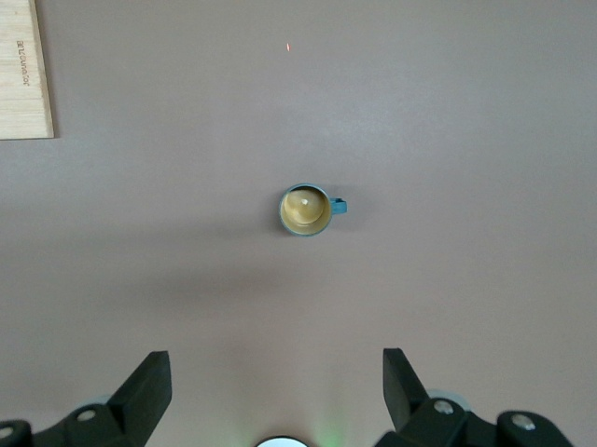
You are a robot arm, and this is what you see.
Distance of the surface at (x=47, y=101) from camera < 1300 mm?
1) No
2) Yes
2
Distance of the surface at (x=409, y=209) from camera < 1000 mm?
1) No
2) Yes
2
Distance of the surface at (x=580, y=382) from camera < 300 mm?
1) No
2) Yes
1
